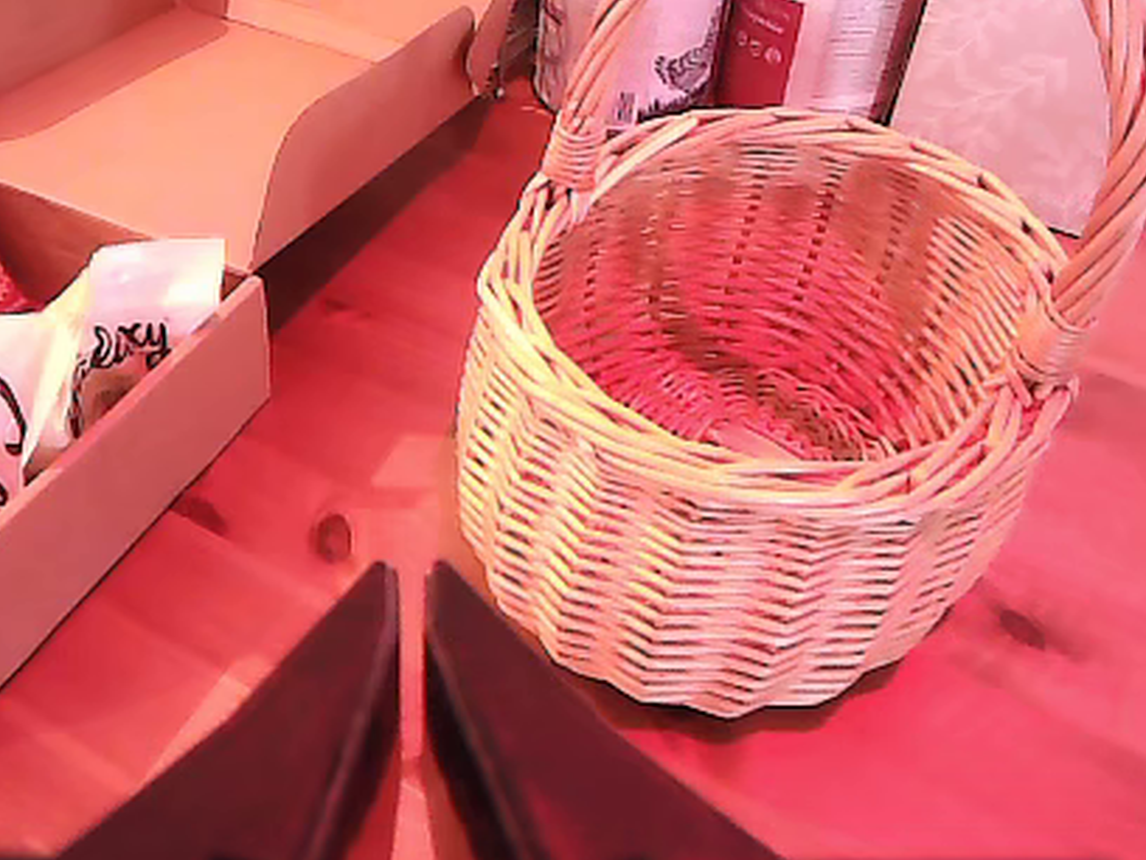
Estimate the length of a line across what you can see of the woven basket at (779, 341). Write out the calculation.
Real size ≈ 16.9 cm
Edges: (551, 146), (1071, 379)
Apparent size = √((1071 - 551)² + (379 - 146)²) = 570 px
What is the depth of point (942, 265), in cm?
44.7
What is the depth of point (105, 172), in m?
0.564
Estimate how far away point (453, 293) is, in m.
0.595
